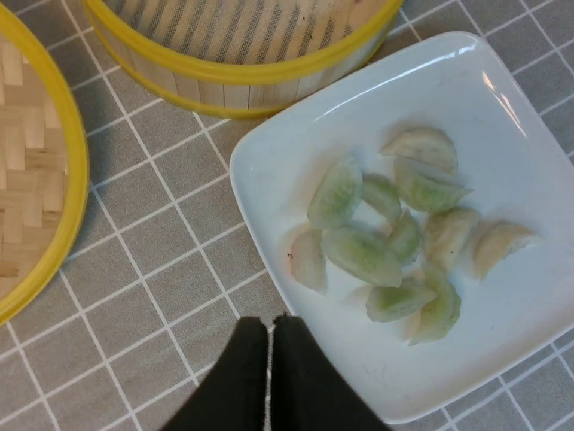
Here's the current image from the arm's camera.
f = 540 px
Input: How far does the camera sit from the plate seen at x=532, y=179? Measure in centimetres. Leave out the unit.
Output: 43.0
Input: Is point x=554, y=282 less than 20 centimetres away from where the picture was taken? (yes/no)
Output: no
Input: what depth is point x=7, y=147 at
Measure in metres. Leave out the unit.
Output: 0.374
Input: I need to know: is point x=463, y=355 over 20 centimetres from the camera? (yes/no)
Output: yes
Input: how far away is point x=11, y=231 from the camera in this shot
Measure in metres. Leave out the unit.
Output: 0.375
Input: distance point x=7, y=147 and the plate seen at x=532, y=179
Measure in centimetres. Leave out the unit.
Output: 39.1
